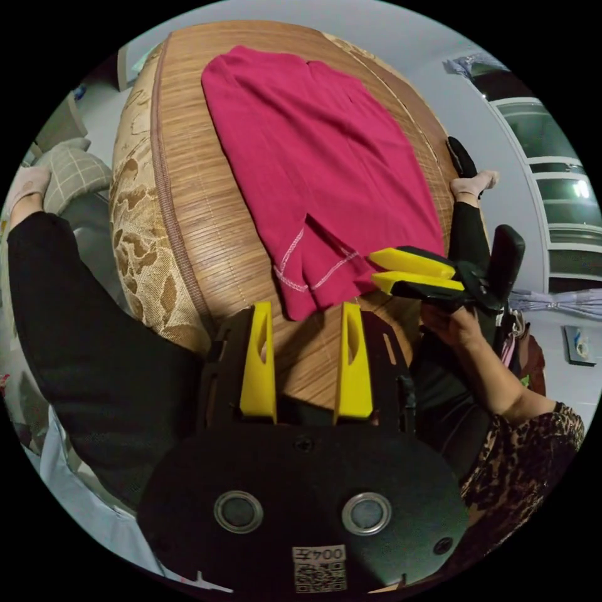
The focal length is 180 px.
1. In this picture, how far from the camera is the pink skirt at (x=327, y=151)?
23.9 cm
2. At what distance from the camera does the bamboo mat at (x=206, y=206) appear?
18.1 cm
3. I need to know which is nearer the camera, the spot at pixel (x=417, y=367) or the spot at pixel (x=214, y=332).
the spot at pixel (x=214, y=332)
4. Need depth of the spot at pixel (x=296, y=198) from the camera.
22.9 cm
